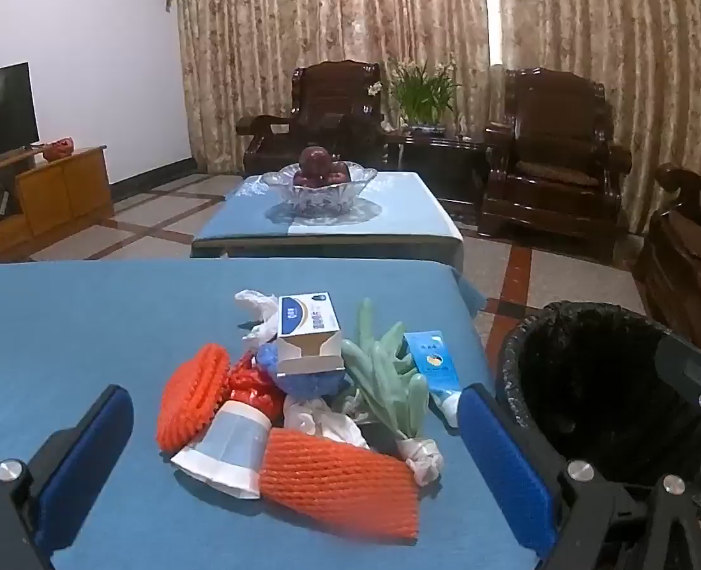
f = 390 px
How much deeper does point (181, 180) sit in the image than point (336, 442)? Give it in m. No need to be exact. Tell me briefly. 3.26 m more distance.
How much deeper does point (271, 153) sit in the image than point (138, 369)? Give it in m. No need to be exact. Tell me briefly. 2.16 m more distance.
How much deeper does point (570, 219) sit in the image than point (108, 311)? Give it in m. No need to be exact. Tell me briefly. 1.29 m more distance.
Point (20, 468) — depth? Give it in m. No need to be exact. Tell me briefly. Point (20, 468) sits about 0.05 m away.
